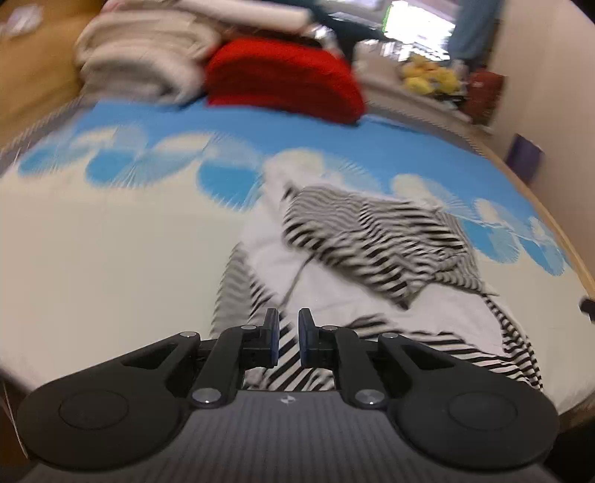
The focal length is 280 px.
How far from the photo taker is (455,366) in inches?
2.63

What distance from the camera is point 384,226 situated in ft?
1.504

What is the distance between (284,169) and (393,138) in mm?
582

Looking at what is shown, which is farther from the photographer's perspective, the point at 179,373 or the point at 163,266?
the point at 163,266

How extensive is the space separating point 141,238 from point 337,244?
300 millimetres

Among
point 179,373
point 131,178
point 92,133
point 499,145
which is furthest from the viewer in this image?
point 499,145

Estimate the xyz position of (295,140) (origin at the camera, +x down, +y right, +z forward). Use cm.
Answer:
(-30.4, 1.3, 74.0)

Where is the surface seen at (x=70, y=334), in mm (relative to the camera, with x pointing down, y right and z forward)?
(108, -276, 252)

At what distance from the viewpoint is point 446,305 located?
394mm

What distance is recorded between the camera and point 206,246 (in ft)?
1.331

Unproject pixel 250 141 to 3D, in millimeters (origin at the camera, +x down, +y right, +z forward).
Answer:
(-283, -108, 688)

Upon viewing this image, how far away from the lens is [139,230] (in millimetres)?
401

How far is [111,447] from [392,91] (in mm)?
1598

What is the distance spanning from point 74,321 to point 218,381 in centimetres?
33.3

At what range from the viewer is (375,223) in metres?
0.461

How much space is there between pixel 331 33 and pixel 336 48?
68 millimetres

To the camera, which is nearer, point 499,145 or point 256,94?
point 256,94

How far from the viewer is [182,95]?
2.558ft

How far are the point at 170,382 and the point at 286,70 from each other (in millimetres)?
924

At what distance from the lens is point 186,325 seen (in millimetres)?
308

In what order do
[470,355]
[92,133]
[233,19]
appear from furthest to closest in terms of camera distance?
[233,19]
[92,133]
[470,355]

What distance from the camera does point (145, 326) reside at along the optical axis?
0.293 metres
